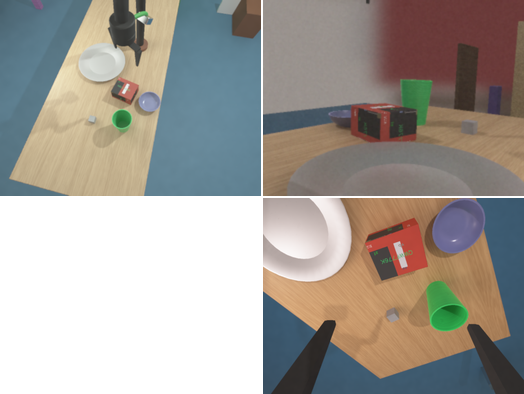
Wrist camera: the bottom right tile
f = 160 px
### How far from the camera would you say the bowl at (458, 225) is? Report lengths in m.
0.333

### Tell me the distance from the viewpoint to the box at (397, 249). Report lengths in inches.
11.9

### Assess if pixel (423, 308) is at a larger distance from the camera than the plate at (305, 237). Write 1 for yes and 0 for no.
1

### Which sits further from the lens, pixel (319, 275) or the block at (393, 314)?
block at (393, 314)

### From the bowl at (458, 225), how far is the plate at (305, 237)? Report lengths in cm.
33.1

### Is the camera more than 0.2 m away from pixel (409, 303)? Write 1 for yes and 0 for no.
1

